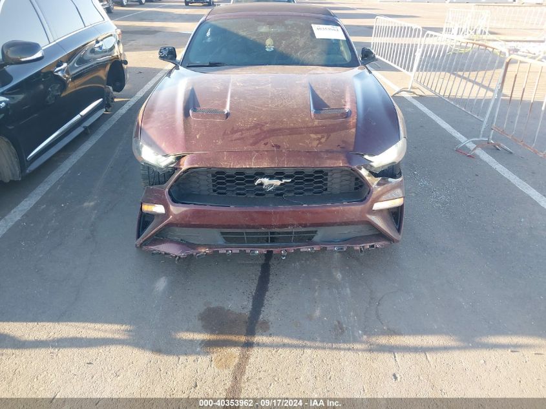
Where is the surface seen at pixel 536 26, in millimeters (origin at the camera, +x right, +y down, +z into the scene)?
(13400, -9032, 20219)

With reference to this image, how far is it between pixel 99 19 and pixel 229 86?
3.69 meters

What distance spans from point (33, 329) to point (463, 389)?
264cm

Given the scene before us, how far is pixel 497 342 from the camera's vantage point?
252cm

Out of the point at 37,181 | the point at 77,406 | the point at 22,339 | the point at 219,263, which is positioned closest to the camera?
the point at 77,406

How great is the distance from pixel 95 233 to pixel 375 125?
2509mm

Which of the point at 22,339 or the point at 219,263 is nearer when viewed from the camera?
the point at 22,339

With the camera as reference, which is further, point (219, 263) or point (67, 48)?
point (67, 48)

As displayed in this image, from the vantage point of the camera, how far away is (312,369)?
2328 millimetres

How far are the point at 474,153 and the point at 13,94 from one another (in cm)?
513

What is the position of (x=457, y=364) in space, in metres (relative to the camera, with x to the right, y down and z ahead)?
(1.10, 0.95, 2.37)

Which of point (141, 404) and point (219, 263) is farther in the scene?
point (219, 263)

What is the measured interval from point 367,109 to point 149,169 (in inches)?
65.6

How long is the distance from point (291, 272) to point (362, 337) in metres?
0.76

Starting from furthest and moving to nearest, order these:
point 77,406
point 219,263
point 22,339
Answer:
1. point 219,263
2. point 22,339
3. point 77,406

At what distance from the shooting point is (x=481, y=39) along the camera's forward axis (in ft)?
46.9

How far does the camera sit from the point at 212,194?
8.83 ft

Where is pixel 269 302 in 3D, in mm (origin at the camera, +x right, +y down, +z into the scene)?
(-27, 686, 2797)

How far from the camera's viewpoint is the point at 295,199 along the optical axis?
8.70 feet

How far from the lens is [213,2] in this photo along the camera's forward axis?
27.1 metres

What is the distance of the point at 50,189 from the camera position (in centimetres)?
413

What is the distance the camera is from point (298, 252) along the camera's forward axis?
10.7ft

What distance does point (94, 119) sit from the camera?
518cm
